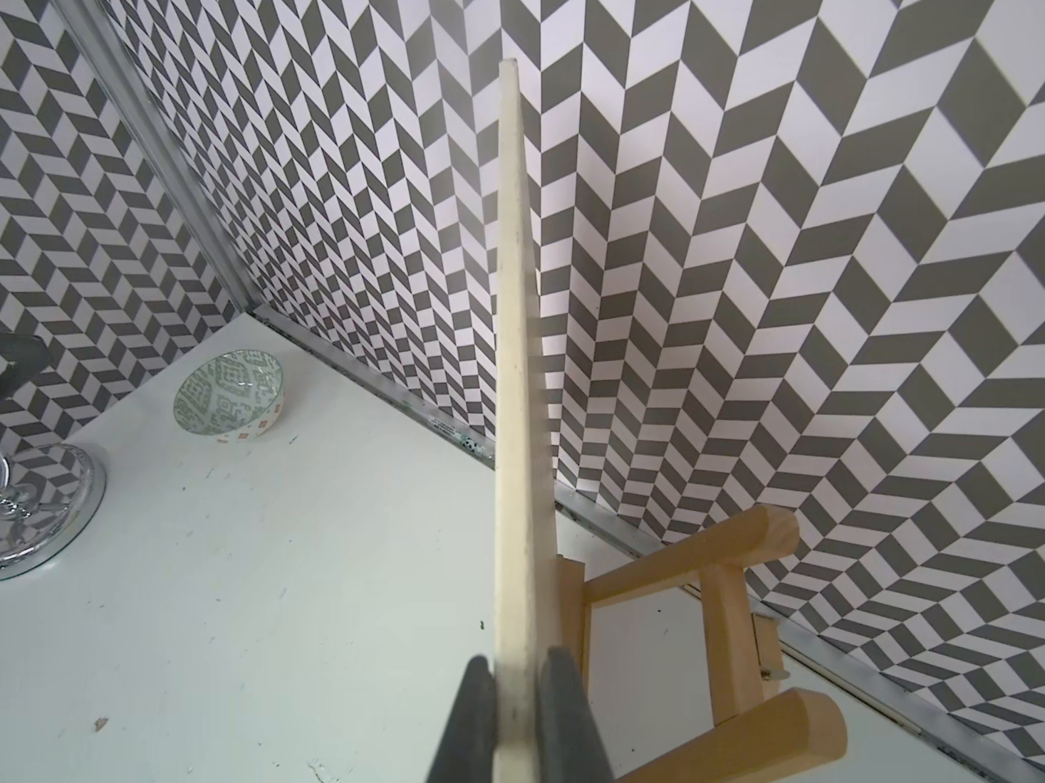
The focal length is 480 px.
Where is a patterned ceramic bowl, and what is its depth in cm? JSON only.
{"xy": [226, 404], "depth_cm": 59.0}
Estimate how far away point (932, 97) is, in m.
0.176
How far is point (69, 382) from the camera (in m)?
0.600
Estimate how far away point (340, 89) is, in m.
0.342
